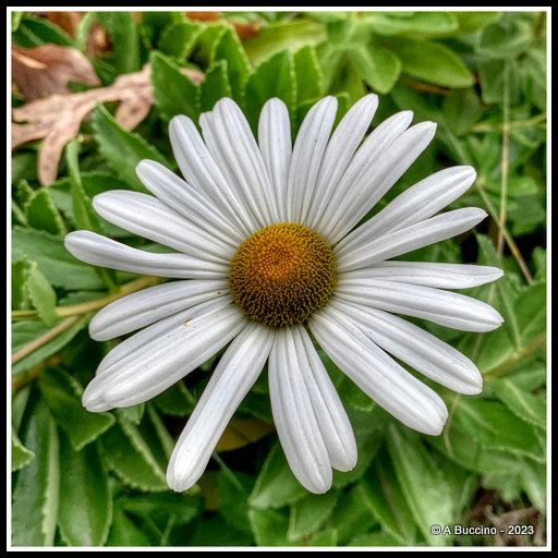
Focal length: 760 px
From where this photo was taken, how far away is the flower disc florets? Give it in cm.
13.2 centimeters
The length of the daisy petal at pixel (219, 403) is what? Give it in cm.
3.1 centimeters
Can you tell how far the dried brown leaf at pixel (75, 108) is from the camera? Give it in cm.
18.2 centimeters
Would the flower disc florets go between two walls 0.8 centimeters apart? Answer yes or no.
No
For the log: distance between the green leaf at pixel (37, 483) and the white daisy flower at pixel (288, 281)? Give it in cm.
7.6 centimeters
